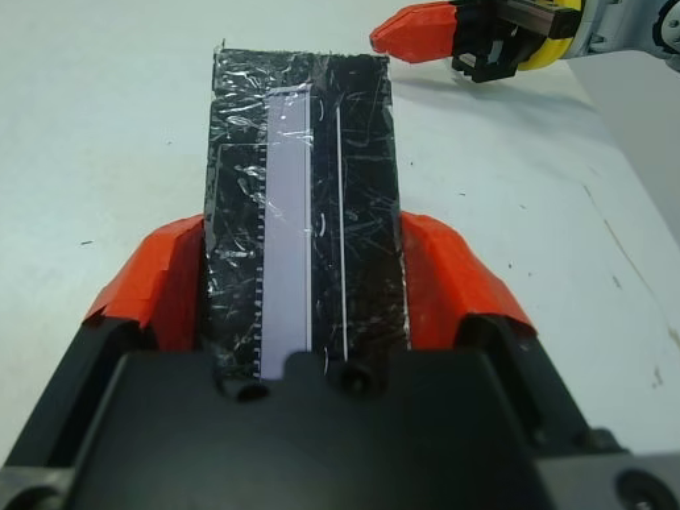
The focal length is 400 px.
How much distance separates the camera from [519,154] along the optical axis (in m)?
0.272

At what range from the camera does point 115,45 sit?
0.214 metres

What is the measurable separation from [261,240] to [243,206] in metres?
0.012

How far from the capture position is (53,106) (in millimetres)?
170

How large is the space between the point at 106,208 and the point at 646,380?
0.769ft

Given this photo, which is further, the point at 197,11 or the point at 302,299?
the point at 197,11

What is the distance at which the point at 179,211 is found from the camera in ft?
0.511

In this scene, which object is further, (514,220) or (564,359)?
(514,220)

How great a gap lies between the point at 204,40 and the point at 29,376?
0.221 meters

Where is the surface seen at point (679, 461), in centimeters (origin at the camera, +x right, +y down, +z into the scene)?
(4.3, 2.6, 5.2)

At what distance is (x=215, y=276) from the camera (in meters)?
0.104

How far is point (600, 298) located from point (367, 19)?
11.01 inches

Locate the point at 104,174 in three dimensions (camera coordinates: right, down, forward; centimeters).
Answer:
(-9.7, -3.3, 15.6)

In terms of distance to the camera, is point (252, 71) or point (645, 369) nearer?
point (252, 71)

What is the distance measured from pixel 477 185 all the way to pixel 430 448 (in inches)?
8.17

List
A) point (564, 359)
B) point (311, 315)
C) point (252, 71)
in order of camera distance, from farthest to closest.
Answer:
point (564, 359) → point (252, 71) → point (311, 315)

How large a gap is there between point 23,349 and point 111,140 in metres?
0.100

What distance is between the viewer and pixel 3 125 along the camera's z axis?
0.507 feet

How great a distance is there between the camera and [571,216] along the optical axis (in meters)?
0.243

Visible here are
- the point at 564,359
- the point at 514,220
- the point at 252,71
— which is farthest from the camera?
the point at 514,220

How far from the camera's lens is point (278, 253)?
10.8cm

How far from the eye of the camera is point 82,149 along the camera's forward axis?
0.160 m

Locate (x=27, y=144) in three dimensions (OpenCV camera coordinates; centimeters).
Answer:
(-12.8, -4.6, 15.2)
